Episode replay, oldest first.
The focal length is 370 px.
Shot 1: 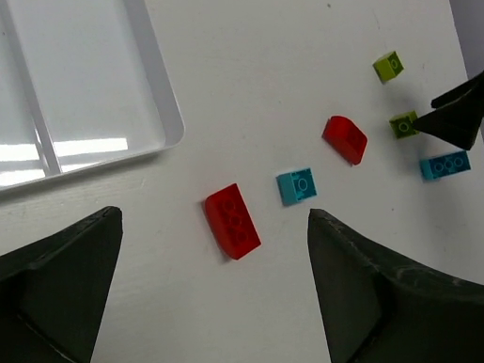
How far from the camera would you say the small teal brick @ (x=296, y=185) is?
about 15.6 inches

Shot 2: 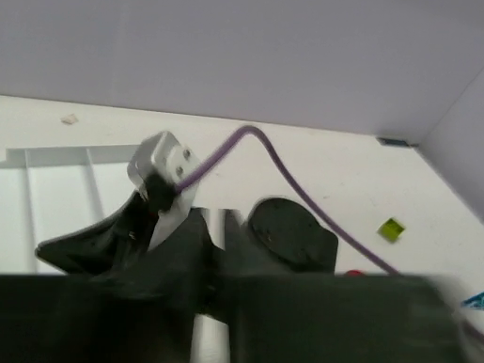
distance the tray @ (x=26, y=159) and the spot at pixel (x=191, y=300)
about 19.4 inches

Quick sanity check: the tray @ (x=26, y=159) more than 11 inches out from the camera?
yes

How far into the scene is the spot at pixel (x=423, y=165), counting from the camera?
about 35.8 inches

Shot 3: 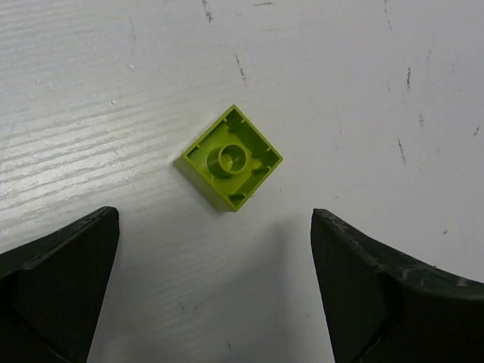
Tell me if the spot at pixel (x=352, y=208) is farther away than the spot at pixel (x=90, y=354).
yes

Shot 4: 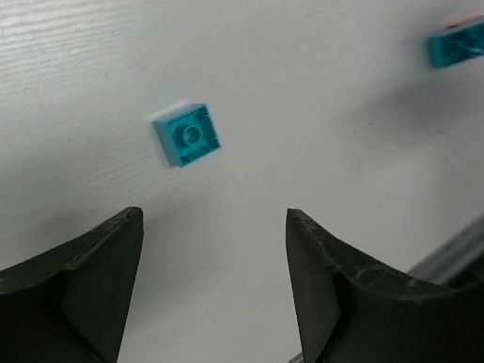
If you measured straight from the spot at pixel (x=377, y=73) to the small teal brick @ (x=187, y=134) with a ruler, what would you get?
about 8.2 inches

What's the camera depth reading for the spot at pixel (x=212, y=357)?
about 12.2 inches

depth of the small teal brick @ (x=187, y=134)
about 9.6 inches

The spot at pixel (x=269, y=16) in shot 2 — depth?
about 24.9 inches

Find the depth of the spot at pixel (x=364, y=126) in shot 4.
about 14.0 inches

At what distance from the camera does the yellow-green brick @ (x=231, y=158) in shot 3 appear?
about 6.4 inches

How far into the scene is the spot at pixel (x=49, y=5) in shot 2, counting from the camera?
about 20.3 inches

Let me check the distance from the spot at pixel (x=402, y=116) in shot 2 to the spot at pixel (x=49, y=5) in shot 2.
about 31.6 inches

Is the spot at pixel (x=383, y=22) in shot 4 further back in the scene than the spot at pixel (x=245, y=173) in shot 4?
yes

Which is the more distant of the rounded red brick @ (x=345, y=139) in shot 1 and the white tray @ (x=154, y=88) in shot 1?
the rounded red brick

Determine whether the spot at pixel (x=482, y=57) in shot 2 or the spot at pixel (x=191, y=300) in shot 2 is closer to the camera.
the spot at pixel (x=191, y=300) in shot 2

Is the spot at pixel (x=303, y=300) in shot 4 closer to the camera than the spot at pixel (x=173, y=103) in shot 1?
yes

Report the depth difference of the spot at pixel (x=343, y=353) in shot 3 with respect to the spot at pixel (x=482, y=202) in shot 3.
about -4.8 inches

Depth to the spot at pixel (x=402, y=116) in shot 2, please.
about 36.6 inches

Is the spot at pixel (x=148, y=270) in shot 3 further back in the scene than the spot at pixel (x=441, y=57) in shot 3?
no

